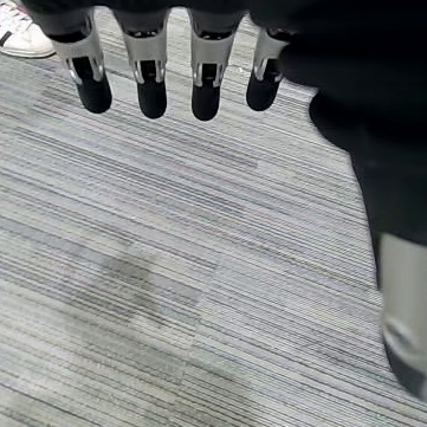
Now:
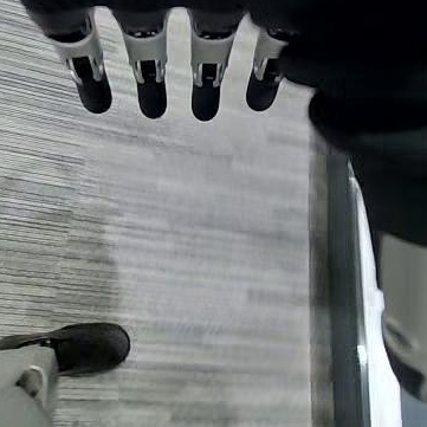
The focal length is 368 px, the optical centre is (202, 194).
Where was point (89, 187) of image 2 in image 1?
[219, 294]
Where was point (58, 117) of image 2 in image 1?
[201, 223]
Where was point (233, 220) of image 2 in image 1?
[362, 359]
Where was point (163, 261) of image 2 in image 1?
[283, 391]
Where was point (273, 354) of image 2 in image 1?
out of view
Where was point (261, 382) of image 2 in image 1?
out of view
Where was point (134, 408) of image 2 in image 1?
out of view
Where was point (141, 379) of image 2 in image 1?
out of view
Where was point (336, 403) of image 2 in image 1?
out of view
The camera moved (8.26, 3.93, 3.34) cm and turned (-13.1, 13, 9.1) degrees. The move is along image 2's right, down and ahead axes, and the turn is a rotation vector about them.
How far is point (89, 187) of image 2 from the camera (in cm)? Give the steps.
Same point in image 1: (219, 294)
Lens distortion: small
Without the rotation = (219, 294) rotated by (13.1, -13, -9.1) degrees = (144, 211)
Disparity in x = 144 − 89 = 55 px
Pixels from centre = 144 − 202 = -58 px
Depth = (focal length × move right − pixels from centre × move ahead) / disparity = (368 × 8.26 − (-58) × 3.34) / 55 = (3039.68 − (-193.72)) / 55 = 3233.4 / 55 = 58.8 cm
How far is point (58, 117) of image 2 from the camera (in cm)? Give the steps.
Same point in image 1: (201, 223)
Lens distortion: small
Without the rotation = (201, 223) rotated by (13.1, -13, -9.1) degrees = (114, 145)
Disparity in x = 114 − 58 = 56 px
Pixels from centre = 114 − 202 = -88 px
Depth = (focal length × move right − pixels from centre × move ahead) / disparity = (368 × 8.26 − (-88) × 3.34) / 56 = (3039.68 − (-293.92)) / 56 = 3333.6 / 56 = 59.5 cm
